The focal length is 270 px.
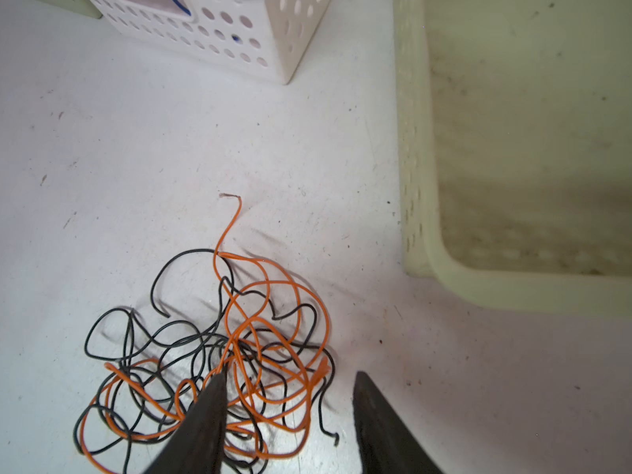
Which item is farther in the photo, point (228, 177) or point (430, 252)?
point (228, 177)

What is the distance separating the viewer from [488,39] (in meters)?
0.193

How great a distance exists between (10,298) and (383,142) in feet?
1.088

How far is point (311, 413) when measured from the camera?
162 mm

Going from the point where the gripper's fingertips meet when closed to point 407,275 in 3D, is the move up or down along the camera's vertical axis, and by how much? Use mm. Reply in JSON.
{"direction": "up", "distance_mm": 28}

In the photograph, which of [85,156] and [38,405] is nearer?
[38,405]

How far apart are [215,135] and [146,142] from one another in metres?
0.065

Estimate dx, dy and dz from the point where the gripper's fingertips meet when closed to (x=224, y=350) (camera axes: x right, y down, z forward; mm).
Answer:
(-45, 17, 67)

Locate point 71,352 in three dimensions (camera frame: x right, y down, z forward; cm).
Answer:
(-19.1, 8.4, 18.6)

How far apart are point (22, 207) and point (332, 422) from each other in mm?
318

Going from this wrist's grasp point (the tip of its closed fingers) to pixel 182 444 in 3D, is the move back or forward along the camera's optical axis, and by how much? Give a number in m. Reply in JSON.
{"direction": "back", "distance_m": 0.032}

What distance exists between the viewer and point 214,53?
0.659 ft

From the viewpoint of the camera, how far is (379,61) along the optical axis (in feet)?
0.666

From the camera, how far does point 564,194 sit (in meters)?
0.170

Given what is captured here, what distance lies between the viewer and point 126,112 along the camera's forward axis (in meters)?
0.224

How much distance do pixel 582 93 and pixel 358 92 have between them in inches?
5.15

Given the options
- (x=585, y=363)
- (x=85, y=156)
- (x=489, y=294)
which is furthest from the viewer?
(x=85, y=156)

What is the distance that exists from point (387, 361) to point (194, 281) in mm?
139

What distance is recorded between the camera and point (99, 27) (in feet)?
0.818

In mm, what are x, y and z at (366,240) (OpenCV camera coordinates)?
(31, 2, 179)

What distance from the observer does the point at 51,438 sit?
175 millimetres

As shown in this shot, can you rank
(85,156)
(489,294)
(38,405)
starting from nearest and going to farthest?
(489,294) → (38,405) → (85,156)

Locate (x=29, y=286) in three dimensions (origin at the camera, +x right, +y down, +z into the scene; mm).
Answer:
(-248, 41, 201)

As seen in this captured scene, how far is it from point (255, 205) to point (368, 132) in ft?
0.309

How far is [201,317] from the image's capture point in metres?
0.180

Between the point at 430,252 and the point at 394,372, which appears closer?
the point at 430,252

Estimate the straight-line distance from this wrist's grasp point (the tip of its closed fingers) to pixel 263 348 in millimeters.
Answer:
70
